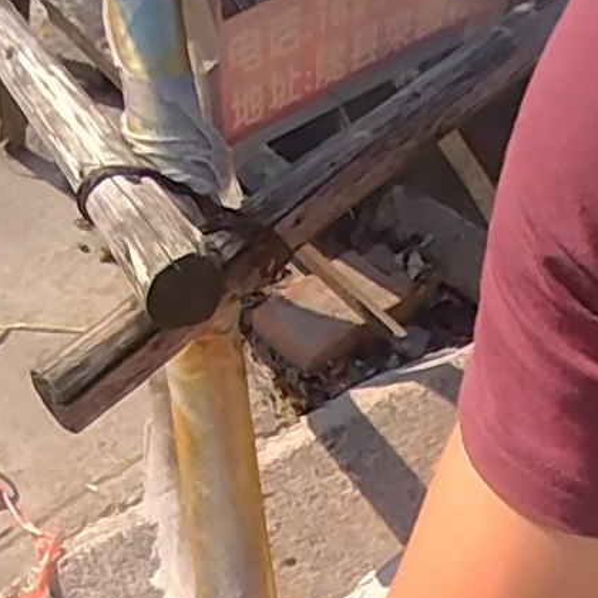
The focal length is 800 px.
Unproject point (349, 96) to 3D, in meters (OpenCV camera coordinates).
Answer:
(0.076, -0.312, 1.282)

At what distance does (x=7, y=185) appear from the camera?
48.59 inches

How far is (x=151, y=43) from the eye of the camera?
0.57 metres

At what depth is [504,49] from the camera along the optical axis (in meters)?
0.68

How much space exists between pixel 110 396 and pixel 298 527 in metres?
0.37

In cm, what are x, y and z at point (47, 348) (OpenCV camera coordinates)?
(-32.0, 6.2, 100.0)

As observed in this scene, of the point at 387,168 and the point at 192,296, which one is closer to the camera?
the point at 192,296

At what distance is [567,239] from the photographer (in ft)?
0.79

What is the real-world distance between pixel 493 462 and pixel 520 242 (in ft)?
0.25

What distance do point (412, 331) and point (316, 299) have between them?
127 millimetres

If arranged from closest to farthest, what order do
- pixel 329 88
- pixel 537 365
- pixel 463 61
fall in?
pixel 537 365 → pixel 463 61 → pixel 329 88

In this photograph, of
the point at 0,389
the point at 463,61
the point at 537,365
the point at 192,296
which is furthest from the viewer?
the point at 0,389

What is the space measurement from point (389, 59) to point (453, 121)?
682 mm

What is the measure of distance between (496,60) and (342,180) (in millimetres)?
201

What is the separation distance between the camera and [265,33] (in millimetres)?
1077

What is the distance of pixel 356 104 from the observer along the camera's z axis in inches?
52.11

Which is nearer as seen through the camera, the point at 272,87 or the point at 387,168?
the point at 387,168

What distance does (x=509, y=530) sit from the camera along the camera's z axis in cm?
28.1

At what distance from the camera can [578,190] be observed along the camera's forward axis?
236 millimetres

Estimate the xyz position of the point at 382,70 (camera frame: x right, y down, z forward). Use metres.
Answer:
(0.126, -0.351, 1.289)

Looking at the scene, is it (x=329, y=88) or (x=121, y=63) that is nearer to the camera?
(x=121, y=63)

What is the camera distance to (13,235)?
114.5 centimetres

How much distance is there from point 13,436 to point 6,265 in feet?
0.96
